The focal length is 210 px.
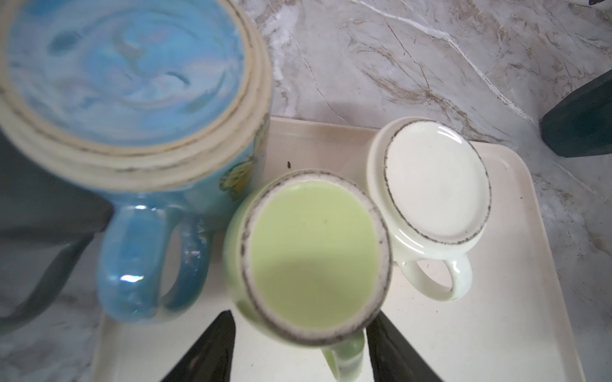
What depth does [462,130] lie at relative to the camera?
0.246m

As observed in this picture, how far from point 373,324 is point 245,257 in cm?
5.4

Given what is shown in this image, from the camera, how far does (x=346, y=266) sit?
0.248 ft

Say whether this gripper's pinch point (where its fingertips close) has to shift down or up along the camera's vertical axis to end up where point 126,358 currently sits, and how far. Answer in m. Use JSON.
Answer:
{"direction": "down", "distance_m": 0.045}

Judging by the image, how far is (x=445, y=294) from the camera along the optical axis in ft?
0.461

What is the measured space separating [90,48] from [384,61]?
263mm

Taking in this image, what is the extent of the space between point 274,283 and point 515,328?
0.851 feet

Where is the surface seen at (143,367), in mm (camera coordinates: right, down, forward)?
(-102, 101, 137)

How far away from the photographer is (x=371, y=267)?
0.253 feet

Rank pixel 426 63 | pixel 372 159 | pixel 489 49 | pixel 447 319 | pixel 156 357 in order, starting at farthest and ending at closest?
pixel 489 49 → pixel 426 63 → pixel 447 319 → pixel 156 357 → pixel 372 159

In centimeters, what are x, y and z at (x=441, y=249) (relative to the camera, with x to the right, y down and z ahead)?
(7.2, 2.4, 11.1)

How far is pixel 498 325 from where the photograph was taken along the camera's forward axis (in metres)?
0.196

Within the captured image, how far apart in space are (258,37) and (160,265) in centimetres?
8.4

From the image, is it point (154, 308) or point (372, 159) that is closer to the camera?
point (154, 308)

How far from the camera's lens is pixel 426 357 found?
0.176 m

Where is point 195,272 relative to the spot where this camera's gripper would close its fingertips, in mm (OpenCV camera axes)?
(-68, -7, 41)

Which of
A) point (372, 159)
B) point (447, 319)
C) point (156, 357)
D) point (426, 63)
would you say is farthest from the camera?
point (426, 63)

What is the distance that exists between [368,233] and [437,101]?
0.245m

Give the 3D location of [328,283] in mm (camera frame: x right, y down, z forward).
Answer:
(9, 27, 73)

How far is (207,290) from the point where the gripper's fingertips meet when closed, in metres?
0.091

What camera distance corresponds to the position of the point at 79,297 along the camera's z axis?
14.1cm

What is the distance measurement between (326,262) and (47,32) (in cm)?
10.5

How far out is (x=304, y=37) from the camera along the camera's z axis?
230mm

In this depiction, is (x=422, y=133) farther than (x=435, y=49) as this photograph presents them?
No

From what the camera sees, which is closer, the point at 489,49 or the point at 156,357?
the point at 156,357

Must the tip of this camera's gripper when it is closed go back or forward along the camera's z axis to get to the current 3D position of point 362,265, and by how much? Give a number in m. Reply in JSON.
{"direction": "back", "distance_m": 0.019}

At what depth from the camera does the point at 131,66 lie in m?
0.064
